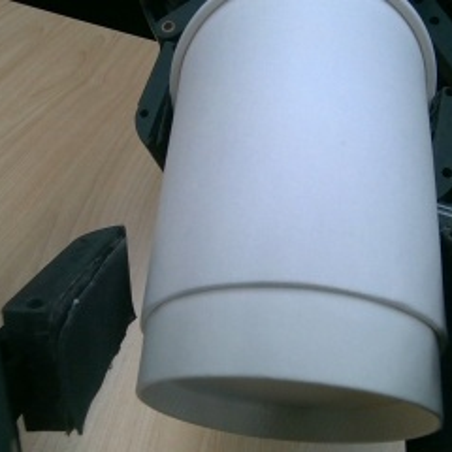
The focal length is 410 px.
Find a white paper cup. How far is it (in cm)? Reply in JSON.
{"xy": [292, 315], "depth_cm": 5.9}
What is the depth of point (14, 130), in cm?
35.4
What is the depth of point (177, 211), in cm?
7.5
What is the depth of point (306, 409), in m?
0.079
